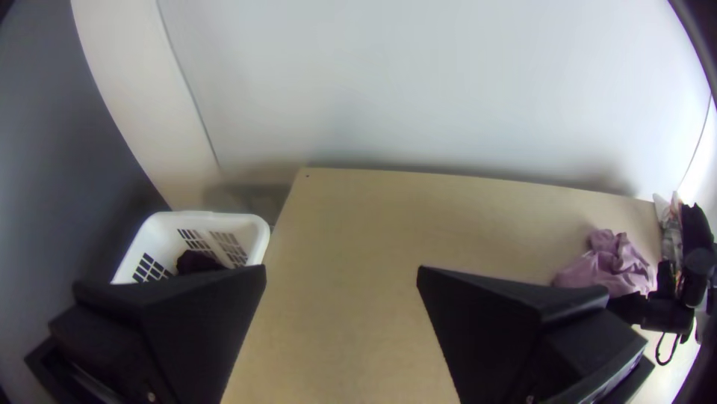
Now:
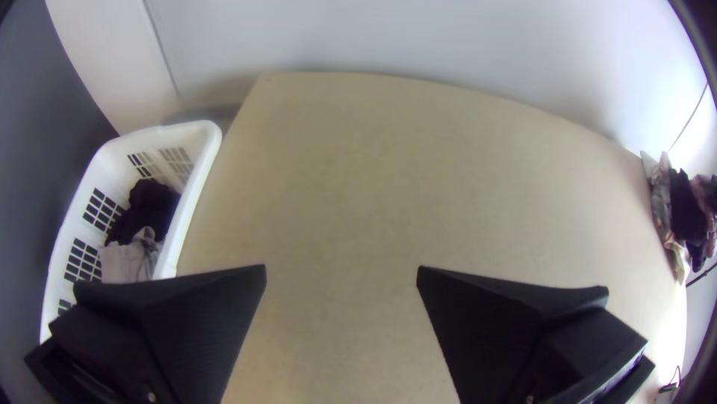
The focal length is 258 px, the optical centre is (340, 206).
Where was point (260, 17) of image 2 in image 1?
[296, 109]
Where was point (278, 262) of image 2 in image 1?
[321, 343]
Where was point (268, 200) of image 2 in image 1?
[312, 293]
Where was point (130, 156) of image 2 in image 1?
[180, 230]
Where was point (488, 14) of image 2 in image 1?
[501, 95]
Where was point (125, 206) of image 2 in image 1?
[173, 271]
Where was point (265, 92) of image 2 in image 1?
[305, 188]
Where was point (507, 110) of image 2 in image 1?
[520, 192]
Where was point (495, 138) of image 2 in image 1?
[506, 225]
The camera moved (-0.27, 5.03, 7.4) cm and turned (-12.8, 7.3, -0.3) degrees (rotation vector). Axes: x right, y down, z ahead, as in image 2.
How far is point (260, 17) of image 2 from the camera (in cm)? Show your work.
Match in image 1: (296, 109)
Lens distortion: too large to triangulate
Estimated depth ≈ 42.7 cm
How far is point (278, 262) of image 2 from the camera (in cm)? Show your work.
Match in image 1: (321, 343)
Lens distortion: too large to triangulate
Estimated depth ≈ 25.6 cm
